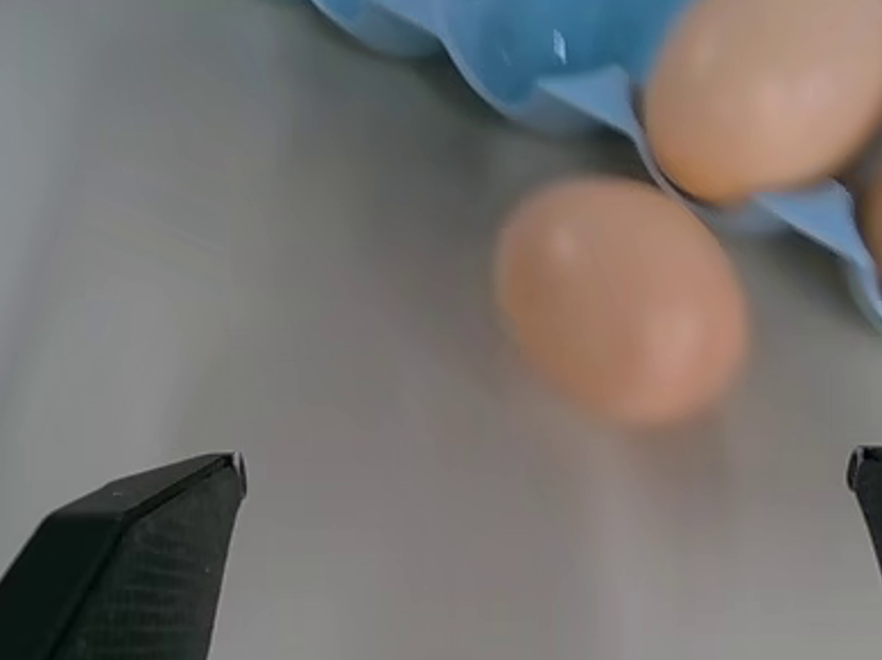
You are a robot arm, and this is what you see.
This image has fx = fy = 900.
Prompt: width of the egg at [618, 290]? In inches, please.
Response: I'd estimate 2.0 in.

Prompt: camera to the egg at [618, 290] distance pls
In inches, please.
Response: I'd say 6.0 in.

